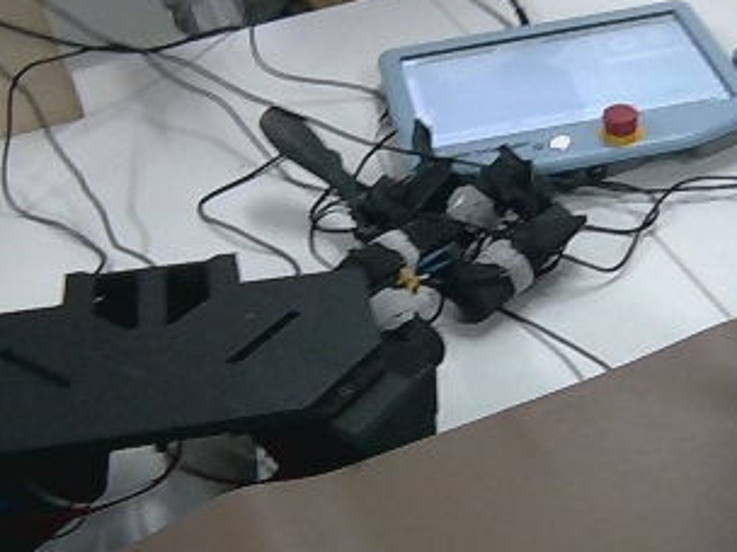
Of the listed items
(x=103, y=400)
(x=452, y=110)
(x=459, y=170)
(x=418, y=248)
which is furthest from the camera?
(x=452, y=110)

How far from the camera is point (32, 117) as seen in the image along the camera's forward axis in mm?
985

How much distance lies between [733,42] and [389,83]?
301mm

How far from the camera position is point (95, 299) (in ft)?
2.156

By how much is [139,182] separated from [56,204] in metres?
0.063

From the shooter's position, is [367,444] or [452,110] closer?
[367,444]

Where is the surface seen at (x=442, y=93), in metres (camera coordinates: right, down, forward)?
(0.060, -0.147, 0.916)

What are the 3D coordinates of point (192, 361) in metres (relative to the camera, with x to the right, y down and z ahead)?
(-0.089, 0.044, 0.586)

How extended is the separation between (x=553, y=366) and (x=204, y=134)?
1.284ft

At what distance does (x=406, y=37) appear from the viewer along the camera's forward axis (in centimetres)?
102.4

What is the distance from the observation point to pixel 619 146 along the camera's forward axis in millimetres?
816

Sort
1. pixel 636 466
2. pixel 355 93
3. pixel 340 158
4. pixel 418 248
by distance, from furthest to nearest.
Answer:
1. pixel 355 93
2. pixel 340 158
3. pixel 418 248
4. pixel 636 466

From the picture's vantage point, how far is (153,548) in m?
0.544

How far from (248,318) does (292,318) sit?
23mm

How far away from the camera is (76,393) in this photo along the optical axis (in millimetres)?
586

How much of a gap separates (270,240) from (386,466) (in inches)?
12.65

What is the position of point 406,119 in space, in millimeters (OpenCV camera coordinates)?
(30, -121, 881)

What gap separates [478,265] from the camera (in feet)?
2.341

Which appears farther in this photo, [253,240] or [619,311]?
[253,240]

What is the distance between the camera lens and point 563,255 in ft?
2.544

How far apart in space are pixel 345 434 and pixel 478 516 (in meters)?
0.080

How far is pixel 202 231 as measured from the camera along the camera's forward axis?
86.4 centimetres

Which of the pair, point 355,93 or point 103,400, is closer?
point 103,400
